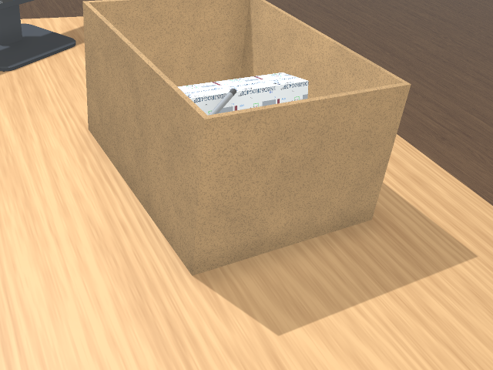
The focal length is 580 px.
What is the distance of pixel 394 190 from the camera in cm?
95.0

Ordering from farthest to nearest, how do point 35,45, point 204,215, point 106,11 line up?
1. point 35,45
2. point 106,11
3. point 204,215

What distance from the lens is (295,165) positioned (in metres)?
0.720

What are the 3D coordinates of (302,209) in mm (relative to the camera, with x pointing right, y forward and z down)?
(74, 773, 32)

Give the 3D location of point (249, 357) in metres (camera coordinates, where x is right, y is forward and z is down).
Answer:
(0.004, 0.634, 0.187)

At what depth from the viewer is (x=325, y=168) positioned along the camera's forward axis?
0.753 metres

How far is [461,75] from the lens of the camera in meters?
3.926

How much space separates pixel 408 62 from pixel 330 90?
3.365m

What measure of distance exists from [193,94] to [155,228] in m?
0.190

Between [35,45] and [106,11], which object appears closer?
[106,11]

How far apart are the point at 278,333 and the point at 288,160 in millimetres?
204

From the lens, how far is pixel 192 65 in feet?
3.393

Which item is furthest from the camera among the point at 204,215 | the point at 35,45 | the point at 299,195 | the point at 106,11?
the point at 35,45

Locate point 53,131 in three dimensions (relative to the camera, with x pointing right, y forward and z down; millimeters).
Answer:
(-326, 984, -90)

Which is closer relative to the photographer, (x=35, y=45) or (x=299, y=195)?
(x=299, y=195)

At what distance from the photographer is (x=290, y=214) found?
0.766 metres

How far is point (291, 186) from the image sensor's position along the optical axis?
0.737 m

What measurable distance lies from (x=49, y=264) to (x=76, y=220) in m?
0.092

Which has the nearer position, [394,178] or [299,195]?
[299,195]

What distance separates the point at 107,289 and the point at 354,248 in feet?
1.113

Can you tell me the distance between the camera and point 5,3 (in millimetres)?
1188

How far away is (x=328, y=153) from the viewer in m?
0.741

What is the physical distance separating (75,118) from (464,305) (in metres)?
0.701
